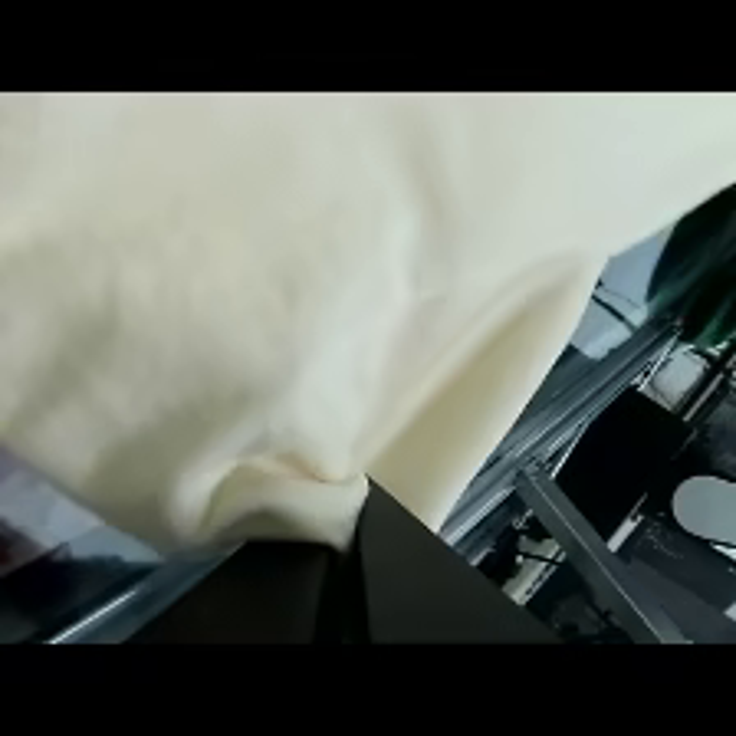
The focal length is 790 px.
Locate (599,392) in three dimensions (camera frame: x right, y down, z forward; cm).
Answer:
(22.0, 1.1, 67.8)

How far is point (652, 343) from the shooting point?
76.8cm

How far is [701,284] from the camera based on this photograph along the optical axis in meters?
0.783

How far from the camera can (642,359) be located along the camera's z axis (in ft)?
2.445

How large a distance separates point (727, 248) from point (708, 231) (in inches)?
4.01

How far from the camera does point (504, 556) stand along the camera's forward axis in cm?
75.5

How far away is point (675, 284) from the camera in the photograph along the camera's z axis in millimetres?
700

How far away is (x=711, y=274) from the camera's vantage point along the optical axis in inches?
30.92

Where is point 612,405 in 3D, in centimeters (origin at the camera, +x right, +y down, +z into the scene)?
(23.8, 2.3, 69.7)

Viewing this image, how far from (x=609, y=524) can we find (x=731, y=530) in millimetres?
98

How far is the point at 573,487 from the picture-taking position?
0.721 meters

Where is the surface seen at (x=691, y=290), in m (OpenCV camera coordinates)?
(0.339, -0.087, 0.766)

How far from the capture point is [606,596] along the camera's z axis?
0.515 metres

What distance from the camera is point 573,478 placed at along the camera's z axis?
71.9 centimetres
